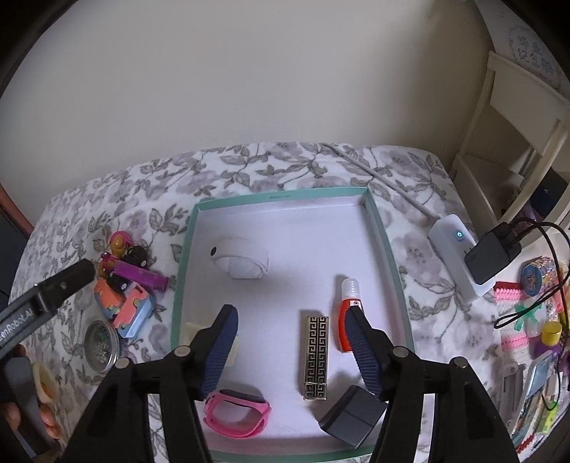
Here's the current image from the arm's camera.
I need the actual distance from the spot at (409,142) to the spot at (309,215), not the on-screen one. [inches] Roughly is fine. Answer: Just about 12in.
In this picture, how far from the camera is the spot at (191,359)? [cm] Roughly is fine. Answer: It's roughly 7cm from the lens.
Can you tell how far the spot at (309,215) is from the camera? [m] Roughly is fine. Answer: Close to 0.28m.
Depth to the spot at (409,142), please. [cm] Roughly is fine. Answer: About 36cm from the camera.
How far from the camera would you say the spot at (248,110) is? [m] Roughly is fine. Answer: 0.34m, roughly.
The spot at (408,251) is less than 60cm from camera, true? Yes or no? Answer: yes
